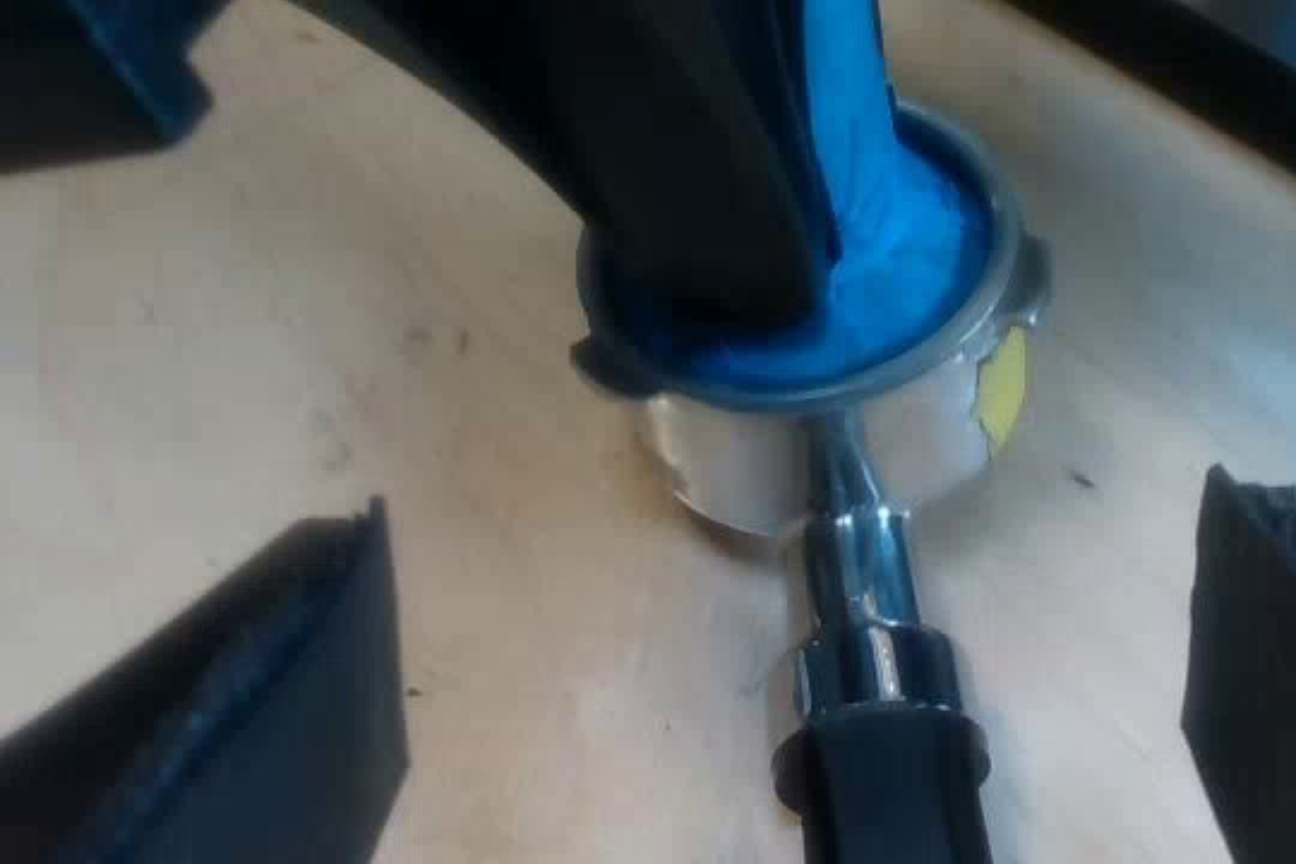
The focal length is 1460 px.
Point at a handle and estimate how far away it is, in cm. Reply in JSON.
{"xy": [882, 778], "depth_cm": 16.9}
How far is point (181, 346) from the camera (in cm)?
22.7
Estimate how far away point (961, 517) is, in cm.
22.0
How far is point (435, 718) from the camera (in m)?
0.194
